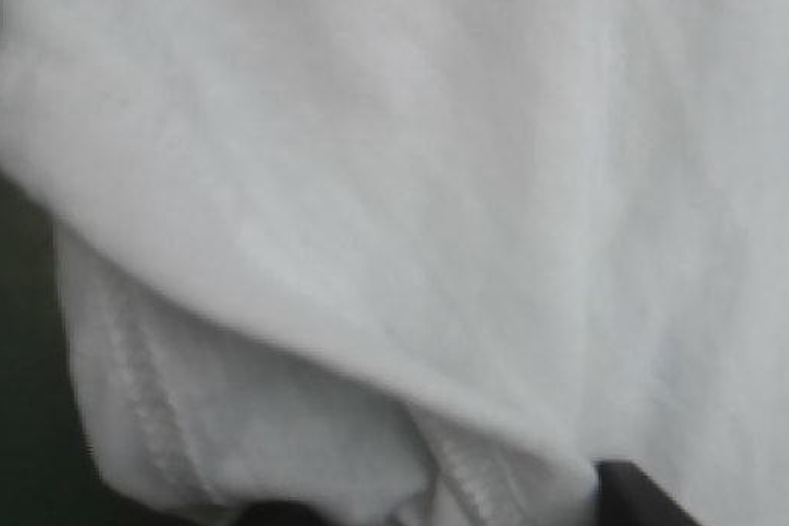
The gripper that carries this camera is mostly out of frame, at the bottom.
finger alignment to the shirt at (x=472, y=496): Right by 0.1 cm / up by 1.0 cm.
